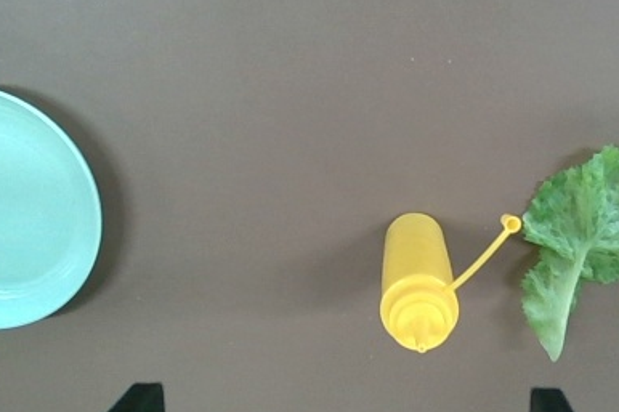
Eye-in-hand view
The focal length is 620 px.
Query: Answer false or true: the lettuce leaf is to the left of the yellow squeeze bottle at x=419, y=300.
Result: false
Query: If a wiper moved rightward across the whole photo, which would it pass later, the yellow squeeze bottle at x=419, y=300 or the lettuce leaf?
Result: the lettuce leaf
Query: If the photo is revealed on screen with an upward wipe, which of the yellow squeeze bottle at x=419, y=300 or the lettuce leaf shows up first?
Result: the yellow squeeze bottle
